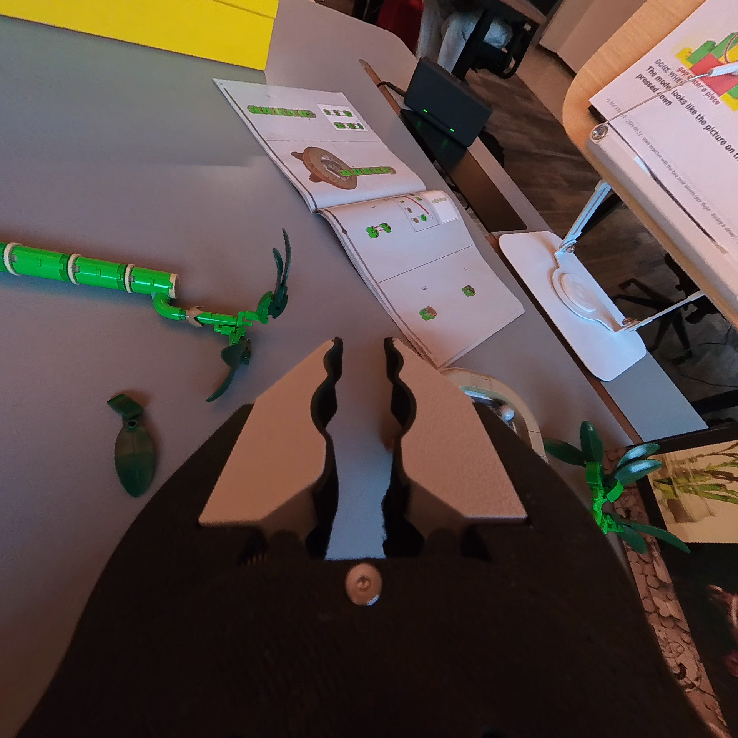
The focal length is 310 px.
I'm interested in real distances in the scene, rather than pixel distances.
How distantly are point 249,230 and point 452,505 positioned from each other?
26.7cm

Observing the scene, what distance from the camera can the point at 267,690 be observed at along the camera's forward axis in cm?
4.0

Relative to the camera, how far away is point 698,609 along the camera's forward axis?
0.702 ft

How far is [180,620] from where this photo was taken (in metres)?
0.046

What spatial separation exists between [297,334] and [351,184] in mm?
203

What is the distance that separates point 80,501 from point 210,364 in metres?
0.090

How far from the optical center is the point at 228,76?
1.117ft

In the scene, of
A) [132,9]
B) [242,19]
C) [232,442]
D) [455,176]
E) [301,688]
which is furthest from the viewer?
[455,176]

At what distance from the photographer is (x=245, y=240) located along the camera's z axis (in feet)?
0.824

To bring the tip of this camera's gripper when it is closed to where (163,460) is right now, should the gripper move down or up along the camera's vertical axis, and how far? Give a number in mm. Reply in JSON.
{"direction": "down", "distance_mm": 62}

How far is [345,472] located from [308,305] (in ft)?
0.429

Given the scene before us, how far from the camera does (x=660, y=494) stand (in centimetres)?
24.8

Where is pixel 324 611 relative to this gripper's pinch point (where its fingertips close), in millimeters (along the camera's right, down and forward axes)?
(-5, 50, -106)

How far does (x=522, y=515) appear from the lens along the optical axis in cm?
6.4

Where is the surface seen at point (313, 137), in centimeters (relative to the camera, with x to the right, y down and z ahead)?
(-6.3, -26.3, 35.1)

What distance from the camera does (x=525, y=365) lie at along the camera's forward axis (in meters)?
0.319

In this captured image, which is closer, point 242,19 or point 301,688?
point 301,688

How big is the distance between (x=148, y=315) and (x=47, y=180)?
0.122 metres

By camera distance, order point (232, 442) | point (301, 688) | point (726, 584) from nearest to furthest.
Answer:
1. point (301, 688)
2. point (232, 442)
3. point (726, 584)

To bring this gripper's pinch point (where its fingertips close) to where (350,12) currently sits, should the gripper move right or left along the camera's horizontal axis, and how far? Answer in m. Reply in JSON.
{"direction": "left", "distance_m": 0.154}

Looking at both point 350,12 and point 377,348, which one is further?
point 350,12

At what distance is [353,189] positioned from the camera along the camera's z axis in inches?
12.88

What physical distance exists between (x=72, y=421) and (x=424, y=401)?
18.0 centimetres

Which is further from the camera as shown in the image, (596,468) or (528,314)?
(528,314)

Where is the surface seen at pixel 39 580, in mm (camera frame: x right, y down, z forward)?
(-138, 89, 130)

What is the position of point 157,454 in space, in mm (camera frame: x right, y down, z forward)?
(-113, 46, 165)

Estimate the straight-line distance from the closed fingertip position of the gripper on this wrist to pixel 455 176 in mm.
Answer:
418
